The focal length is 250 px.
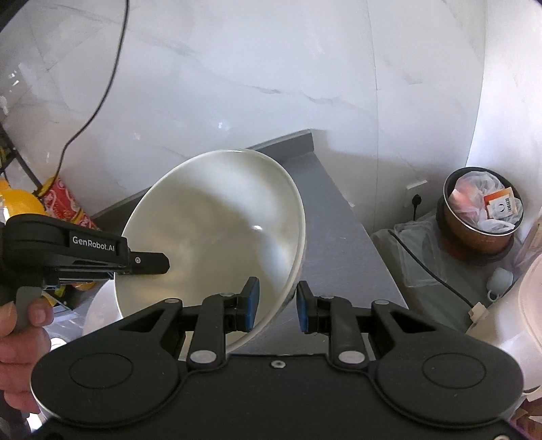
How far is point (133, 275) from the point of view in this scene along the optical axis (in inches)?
6.23

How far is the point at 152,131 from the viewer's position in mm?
410

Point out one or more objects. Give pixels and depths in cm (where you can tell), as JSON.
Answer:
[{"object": "black cable", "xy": [104, 96]}, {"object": "full waste bin", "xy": [481, 210], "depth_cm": 44.0}]

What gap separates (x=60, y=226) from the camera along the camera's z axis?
0.290ft

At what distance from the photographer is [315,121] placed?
18.89 inches

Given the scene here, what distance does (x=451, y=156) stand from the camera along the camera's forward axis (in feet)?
2.087

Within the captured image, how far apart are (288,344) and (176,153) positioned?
1.298 feet

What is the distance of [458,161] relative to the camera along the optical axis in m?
0.658

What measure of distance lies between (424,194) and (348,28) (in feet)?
1.907

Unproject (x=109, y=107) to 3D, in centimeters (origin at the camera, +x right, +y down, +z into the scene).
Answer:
(-30.7, -20.8, 34.8)

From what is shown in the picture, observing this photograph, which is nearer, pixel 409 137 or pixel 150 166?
pixel 150 166

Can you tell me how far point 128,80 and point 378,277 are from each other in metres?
0.501

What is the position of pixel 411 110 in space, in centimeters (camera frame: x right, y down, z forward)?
(31.8, -26.6, 49.8)

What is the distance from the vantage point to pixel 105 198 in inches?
18.71

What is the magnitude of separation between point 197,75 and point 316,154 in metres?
0.299

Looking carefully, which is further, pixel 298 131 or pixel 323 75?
pixel 298 131

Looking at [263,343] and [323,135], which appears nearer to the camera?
[263,343]

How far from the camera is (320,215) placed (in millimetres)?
396
